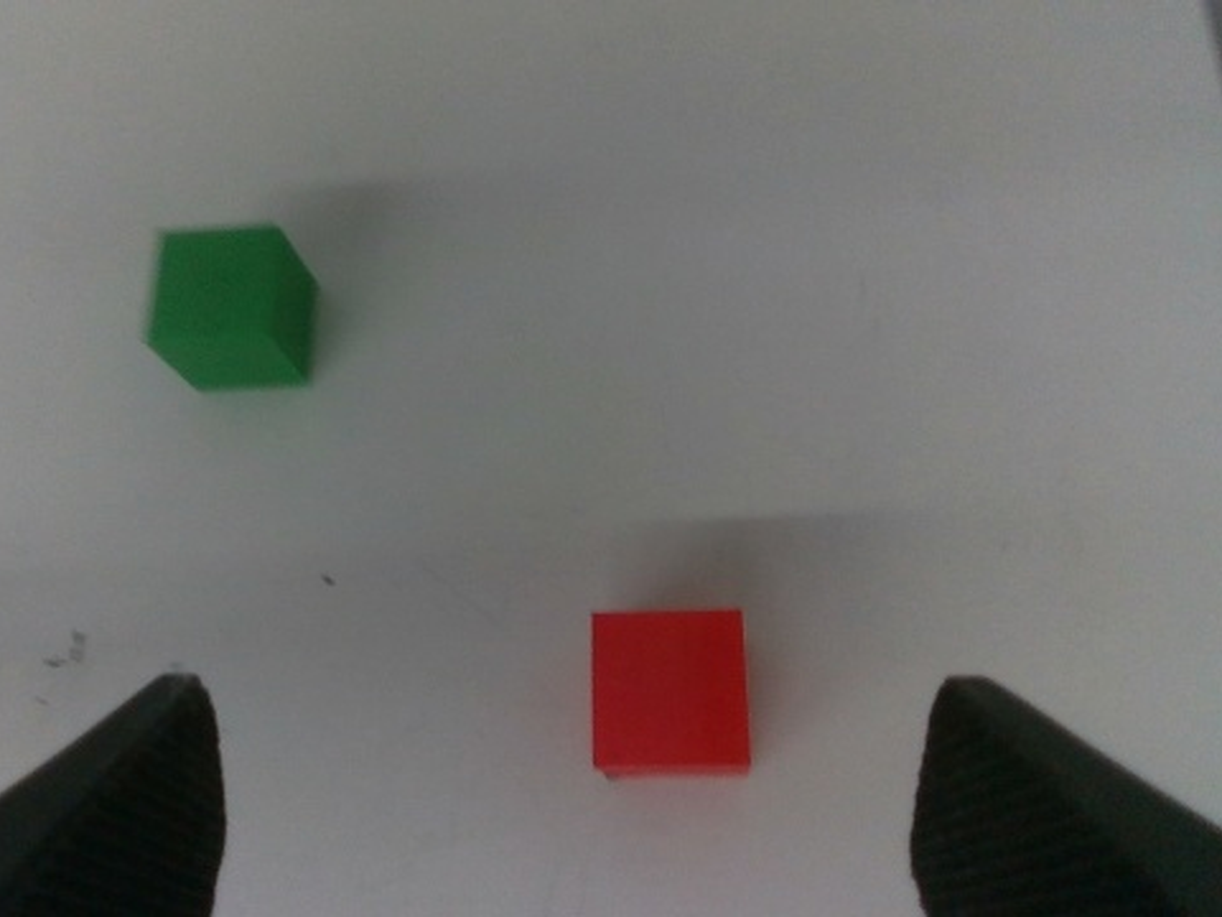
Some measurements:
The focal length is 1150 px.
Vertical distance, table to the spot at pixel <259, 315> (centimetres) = 4.4
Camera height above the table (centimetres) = 42.8
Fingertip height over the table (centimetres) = 30.6
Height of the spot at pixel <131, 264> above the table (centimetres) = 0.0
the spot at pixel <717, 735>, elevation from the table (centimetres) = 5.3
